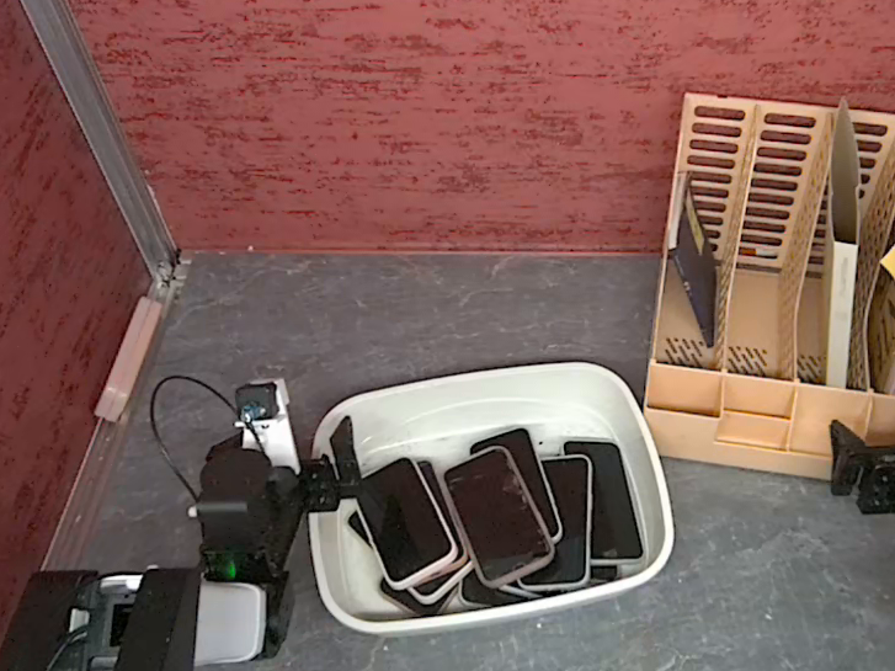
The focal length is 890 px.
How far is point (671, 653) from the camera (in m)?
0.89
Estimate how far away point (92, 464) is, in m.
1.08
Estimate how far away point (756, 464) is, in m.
1.02
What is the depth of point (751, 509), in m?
0.99
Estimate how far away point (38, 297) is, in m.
0.98
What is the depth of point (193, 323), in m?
1.16
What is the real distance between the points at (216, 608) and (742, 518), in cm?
58.5
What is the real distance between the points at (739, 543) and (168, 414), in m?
0.68
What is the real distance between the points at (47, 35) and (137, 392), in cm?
41.6
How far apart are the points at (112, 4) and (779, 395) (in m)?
0.86
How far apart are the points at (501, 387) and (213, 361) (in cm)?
39.3
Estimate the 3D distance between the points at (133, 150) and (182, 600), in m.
0.80
